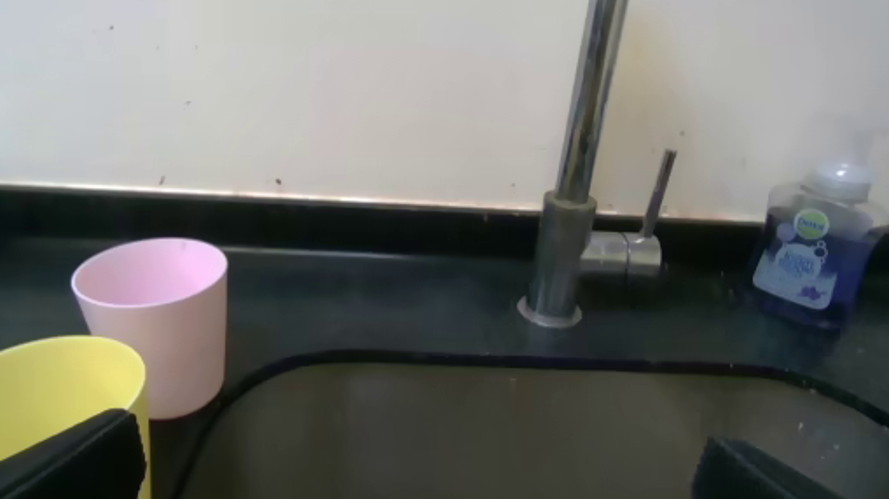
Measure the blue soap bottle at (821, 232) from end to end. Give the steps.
Real size ≈ 12.7 cm
Opposite edges: (793, 320), (845, 163)
Apparent size = sqrt((845 - 793)^2 + (320 - 163)^2) = 165 px
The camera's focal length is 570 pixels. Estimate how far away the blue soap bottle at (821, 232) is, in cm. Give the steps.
Distance = focal length * real size / apparent size = 570 * 12.7 / 165 = 43.9 cm
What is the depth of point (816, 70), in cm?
47.5
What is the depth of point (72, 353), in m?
0.250
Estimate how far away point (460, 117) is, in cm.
48.6
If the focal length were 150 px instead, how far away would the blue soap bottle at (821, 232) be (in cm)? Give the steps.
Distance = focal length * real size / apparent size = 150 * 12.7 / 165 = 11.5 cm
